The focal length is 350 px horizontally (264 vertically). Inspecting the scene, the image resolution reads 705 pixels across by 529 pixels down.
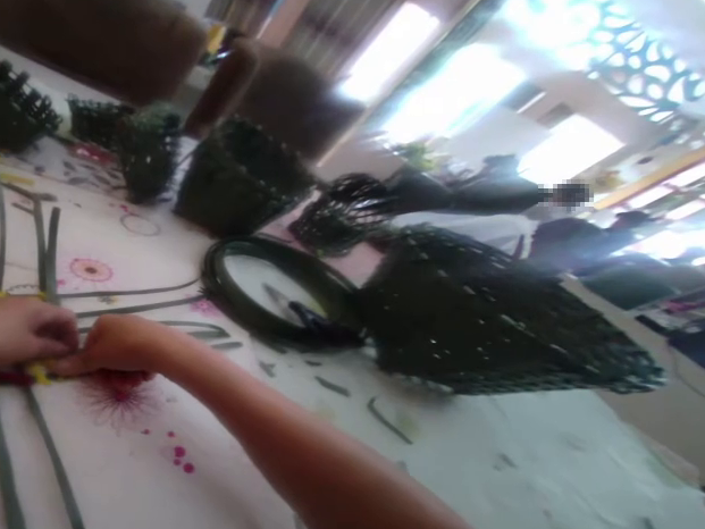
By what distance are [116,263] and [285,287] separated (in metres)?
0.289

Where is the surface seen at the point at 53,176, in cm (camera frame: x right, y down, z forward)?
(-42.6, -20.7, 46.9)

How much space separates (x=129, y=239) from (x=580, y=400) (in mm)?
1046

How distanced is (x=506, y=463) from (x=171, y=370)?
543mm

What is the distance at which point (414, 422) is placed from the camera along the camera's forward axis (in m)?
0.514

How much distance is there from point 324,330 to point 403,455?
0.706 feet

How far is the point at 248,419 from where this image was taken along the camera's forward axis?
20.7 centimetres

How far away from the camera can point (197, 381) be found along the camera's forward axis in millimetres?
209

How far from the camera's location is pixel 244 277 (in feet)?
1.859

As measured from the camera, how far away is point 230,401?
20.8cm

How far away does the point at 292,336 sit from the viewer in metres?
0.494

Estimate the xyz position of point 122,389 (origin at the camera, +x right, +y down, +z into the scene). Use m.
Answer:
(-0.169, 0.131, 0.237)

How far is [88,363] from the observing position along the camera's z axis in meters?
0.219

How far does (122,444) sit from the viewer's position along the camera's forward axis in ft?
0.677

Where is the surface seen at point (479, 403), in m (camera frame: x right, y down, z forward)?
(0.194, 0.296, 0.694)

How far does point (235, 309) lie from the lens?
45.2 cm
